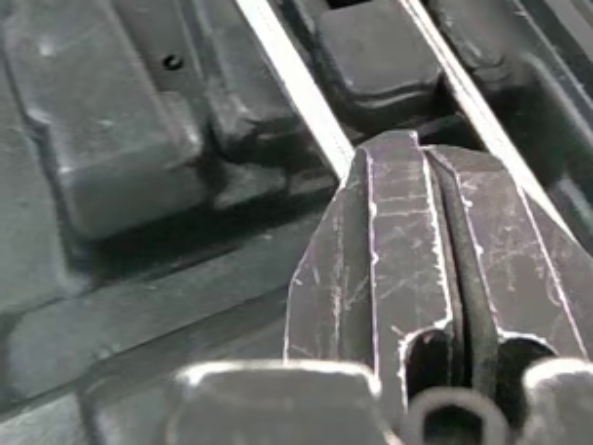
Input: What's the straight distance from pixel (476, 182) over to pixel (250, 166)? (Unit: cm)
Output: About 5.2 cm apart.
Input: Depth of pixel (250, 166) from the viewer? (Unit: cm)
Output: It's roughly 12.7 cm from the lens.
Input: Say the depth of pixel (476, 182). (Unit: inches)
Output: I'd estimate 3.3 in.
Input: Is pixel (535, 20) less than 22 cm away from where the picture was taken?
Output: Yes.
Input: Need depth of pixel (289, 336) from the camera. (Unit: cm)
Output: Maybe 6.8 cm.
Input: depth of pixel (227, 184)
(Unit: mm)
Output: That's 126 mm.
